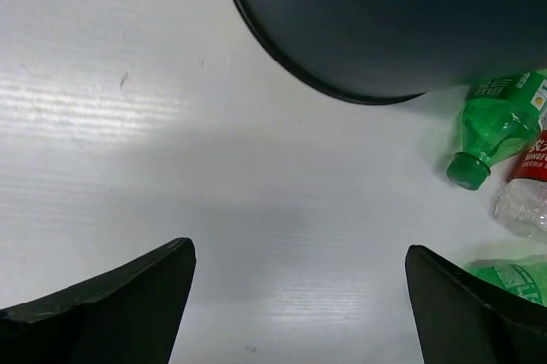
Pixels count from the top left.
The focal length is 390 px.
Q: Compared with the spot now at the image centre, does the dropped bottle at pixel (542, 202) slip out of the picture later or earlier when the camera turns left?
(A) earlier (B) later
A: (A)
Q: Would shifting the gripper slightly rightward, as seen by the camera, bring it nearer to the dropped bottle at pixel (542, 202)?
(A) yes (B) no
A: (A)
